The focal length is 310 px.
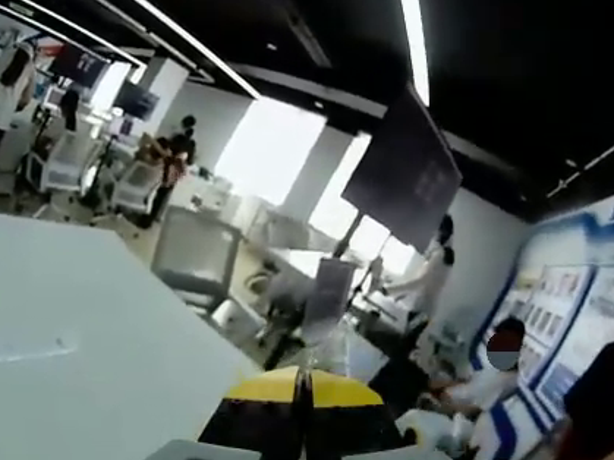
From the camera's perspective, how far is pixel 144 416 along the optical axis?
42.7cm

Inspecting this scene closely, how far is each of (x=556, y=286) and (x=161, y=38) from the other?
22.095 ft

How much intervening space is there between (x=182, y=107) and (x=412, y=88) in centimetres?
684.8

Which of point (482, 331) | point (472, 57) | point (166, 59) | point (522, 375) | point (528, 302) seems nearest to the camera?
point (522, 375)

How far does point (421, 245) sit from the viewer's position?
1.10 meters

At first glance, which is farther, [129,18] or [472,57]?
[129,18]

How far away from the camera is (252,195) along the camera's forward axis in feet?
17.81

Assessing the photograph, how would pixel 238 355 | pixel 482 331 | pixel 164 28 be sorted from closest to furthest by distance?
1. pixel 238 355
2. pixel 482 331
3. pixel 164 28

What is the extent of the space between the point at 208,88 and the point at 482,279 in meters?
6.47

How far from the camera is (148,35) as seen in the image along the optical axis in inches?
170.60

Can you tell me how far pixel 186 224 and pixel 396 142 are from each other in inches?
41.21

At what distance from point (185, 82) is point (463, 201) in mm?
6317

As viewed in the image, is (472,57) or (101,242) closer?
(101,242)

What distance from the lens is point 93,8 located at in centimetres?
365.0

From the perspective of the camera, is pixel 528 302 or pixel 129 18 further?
pixel 129 18

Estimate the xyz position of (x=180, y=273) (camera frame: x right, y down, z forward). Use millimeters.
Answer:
(-597, 207, 1380)

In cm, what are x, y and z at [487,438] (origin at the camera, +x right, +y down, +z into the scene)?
(139.6, 162.5, 169.3)

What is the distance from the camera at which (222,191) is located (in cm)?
460.4

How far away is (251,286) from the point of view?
8.070 ft

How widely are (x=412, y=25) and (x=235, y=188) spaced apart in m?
3.85

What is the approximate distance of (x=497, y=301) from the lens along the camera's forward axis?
368.5cm

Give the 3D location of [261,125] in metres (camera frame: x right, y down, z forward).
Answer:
(-0.861, -1.983, 5.619)

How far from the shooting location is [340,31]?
286.2cm
